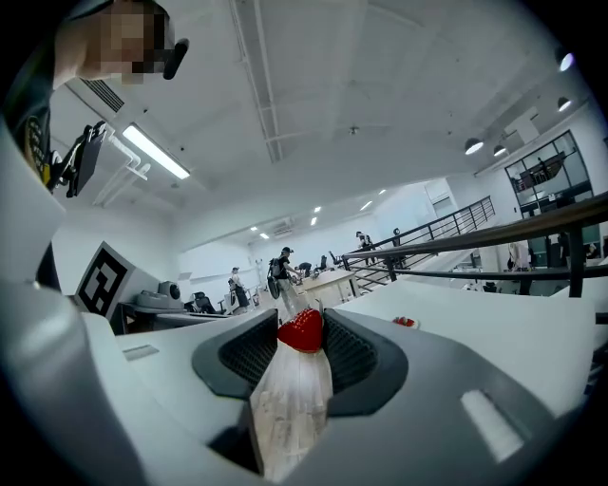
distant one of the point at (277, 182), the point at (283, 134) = point at (277, 182)
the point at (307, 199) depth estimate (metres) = 3.01
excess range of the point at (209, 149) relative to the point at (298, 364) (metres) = 0.58
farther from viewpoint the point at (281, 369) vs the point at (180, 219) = point at (180, 219)
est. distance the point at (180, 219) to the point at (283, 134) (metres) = 3.07
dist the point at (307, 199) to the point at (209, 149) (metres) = 2.17
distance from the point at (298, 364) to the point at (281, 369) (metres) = 0.23
